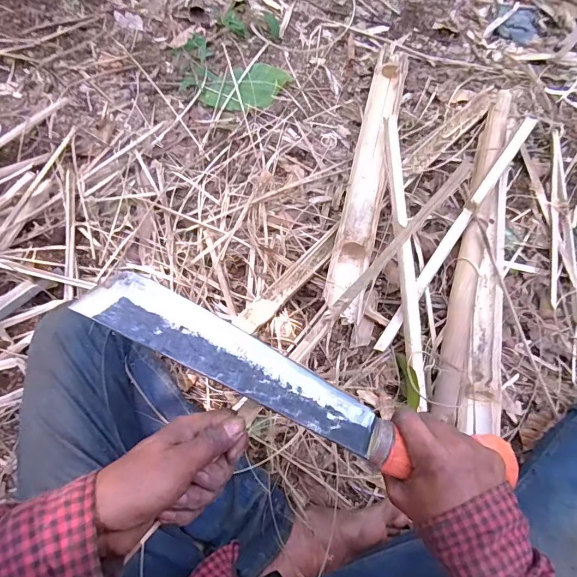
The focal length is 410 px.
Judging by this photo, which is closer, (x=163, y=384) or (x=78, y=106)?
(x=163, y=384)

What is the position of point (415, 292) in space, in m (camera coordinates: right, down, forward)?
(0.191, 0.006, 0.615)

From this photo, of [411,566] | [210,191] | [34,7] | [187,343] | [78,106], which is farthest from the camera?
[34,7]

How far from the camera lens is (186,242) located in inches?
25.58

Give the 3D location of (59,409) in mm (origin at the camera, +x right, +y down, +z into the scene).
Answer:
(-243, 128, 432)

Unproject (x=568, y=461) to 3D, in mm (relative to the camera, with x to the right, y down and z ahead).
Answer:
(337, 209, 491)

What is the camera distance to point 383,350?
0.610m

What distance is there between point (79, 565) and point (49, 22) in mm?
1036

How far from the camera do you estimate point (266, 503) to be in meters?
0.475

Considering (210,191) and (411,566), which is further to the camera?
(210,191)

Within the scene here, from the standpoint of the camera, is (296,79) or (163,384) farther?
(296,79)

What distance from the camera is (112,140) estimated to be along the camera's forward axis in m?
0.746

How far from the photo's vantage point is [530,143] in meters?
0.776

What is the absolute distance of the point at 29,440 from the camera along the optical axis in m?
0.428

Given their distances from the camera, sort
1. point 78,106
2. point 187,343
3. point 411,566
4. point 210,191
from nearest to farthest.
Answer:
1. point 187,343
2. point 411,566
3. point 210,191
4. point 78,106

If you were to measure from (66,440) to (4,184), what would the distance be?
474mm

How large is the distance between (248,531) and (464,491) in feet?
0.867

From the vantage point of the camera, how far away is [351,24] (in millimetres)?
888

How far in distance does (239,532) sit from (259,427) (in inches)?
5.00

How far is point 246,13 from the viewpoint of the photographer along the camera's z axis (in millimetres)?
866

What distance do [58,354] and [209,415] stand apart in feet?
0.799

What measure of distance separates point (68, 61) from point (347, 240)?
69.1 centimetres

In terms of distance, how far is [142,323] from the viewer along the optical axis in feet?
0.956
